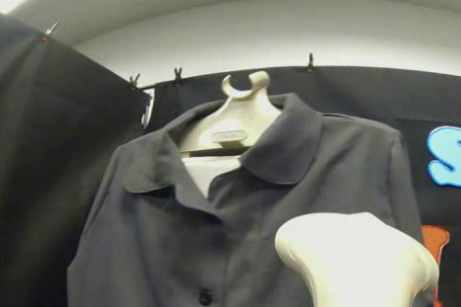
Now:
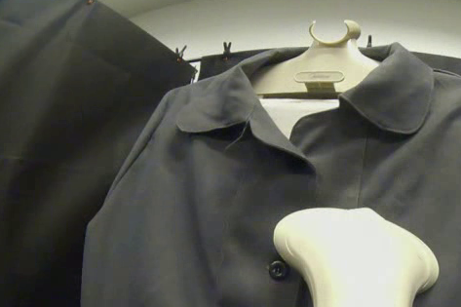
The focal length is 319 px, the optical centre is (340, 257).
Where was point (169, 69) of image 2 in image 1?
[124, 99]
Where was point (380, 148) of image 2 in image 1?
[275, 197]
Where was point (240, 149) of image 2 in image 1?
[172, 205]
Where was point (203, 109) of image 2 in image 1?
[143, 170]
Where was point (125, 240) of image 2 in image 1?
[97, 279]
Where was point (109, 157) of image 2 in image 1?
[75, 192]
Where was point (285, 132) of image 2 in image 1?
[203, 190]
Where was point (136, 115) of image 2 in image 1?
[96, 149]
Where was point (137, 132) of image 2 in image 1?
[98, 164]
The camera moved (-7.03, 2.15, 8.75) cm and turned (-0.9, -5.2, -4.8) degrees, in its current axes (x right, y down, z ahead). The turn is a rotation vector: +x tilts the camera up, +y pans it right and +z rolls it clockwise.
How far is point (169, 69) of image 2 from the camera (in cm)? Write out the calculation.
Same point in image 1: (124, 99)
Lens distortion: too large to triangulate
Depth: about 95.2 cm
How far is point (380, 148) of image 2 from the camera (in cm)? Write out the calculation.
Same point in image 1: (275, 197)
Lens distortion: too large to triangulate
Depth: about 25.1 cm
